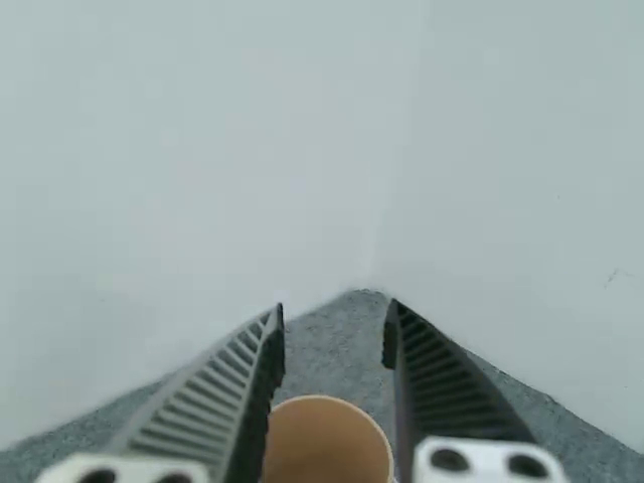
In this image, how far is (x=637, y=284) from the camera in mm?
481

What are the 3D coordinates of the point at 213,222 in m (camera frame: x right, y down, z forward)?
(-0.111, -0.020, 0.475)

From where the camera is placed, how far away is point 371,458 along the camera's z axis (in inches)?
10.05

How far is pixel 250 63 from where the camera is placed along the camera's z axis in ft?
1.405

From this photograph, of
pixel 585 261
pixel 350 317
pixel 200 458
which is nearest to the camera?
pixel 200 458

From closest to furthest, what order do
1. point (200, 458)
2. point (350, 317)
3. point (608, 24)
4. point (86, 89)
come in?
point (200, 458)
point (86, 89)
point (608, 24)
point (350, 317)

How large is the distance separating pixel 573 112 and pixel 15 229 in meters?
0.535

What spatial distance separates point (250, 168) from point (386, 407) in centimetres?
30.9

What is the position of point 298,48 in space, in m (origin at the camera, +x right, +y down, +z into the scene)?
(-0.022, -0.195, 0.461)

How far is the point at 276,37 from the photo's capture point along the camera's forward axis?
0.436 meters

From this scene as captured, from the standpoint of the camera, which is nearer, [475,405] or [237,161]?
[475,405]

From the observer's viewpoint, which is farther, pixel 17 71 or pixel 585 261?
pixel 585 261

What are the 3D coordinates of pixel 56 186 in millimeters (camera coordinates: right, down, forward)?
(-203, -42, 352)

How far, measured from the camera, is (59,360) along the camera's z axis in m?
0.412

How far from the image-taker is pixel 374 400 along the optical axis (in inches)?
20.70

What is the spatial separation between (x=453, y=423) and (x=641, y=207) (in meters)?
0.490

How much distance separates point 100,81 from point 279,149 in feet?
0.646

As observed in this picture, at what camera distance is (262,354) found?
0.348ft

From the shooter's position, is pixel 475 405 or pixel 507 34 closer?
pixel 475 405

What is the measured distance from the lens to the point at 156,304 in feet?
1.525

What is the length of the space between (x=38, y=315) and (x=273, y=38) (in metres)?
0.323

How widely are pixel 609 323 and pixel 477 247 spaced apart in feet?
0.548

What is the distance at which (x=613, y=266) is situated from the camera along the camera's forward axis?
493mm
